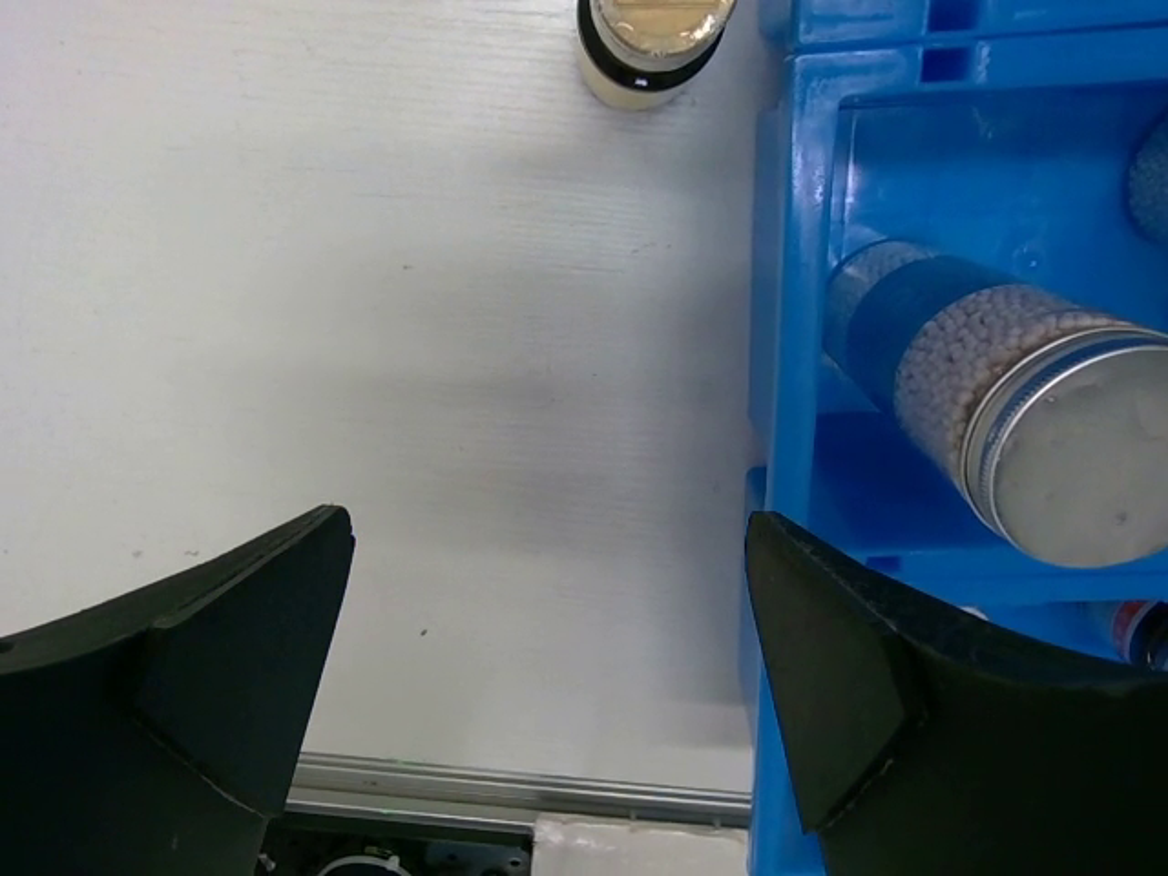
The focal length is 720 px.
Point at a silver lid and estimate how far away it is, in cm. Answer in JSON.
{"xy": [1068, 433], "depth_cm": 16.0}
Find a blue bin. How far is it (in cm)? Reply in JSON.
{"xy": [982, 150], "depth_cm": 27.3}
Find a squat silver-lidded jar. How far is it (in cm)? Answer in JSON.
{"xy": [1032, 393], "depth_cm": 15.9}
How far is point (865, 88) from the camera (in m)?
0.171
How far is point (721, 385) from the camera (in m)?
0.320
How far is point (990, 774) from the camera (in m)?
0.063
